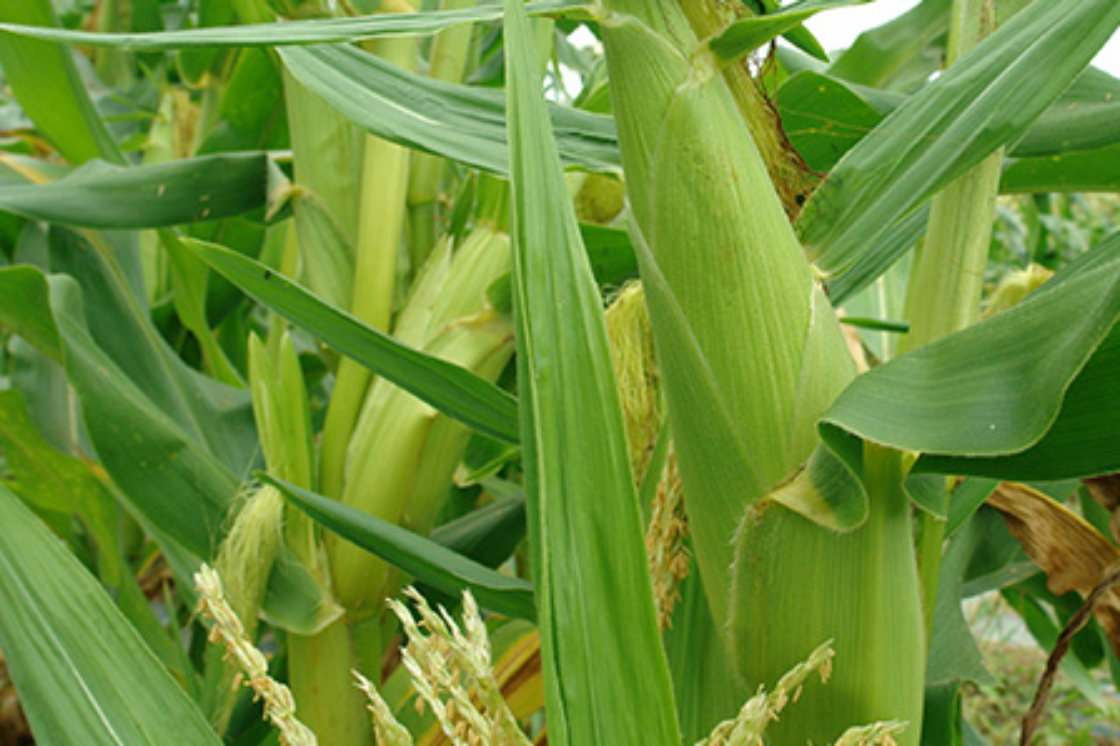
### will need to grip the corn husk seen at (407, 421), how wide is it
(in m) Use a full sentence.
The breadth of the corn husk seen at (407, 421) is about 0.050 meters.

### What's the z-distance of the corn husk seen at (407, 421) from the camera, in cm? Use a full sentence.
The distance from the camera to the corn husk seen at (407, 421) is 65.4 centimeters.

